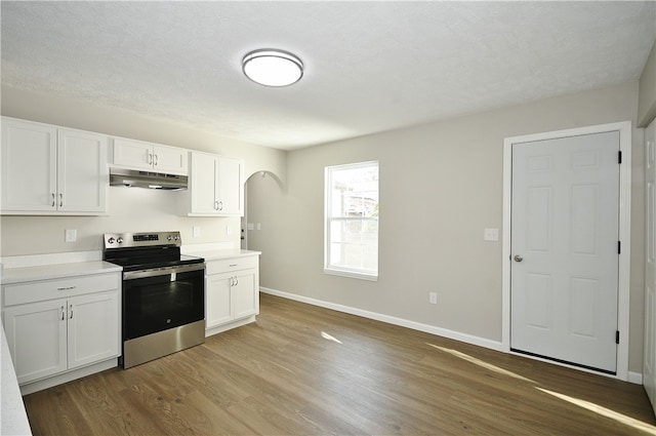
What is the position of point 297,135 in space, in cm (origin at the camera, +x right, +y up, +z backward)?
(-41, 112, -445)

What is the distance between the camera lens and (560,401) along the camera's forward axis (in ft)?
8.13

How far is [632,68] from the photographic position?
248 centimetres

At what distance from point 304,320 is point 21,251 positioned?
301 centimetres

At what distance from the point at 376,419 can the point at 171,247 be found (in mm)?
2900

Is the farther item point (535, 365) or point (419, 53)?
point (535, 365)

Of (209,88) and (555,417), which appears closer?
(555,417)

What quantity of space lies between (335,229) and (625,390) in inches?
138

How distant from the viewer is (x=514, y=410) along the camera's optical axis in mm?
2361

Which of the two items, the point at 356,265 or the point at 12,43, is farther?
the point at 356,265

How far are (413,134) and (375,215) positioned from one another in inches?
46.6

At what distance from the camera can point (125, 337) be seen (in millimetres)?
2980

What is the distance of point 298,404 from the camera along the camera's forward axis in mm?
2430

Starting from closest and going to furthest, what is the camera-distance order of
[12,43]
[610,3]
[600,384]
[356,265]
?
[610,3] → [12,43] → [600,384] → [356,265]

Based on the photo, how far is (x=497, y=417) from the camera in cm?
229

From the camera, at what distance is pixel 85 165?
3039 millimetres

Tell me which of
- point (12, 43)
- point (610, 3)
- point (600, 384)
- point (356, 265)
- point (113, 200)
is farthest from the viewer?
point (356, 265)

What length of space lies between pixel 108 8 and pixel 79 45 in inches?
23.6

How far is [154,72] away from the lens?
101 inches

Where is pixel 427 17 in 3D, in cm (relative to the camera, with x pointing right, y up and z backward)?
(57, 114, -186)

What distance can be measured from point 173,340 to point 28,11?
282 centimetres

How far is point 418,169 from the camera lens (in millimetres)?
4004

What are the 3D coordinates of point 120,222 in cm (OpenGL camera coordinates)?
(-224, -4, -353)
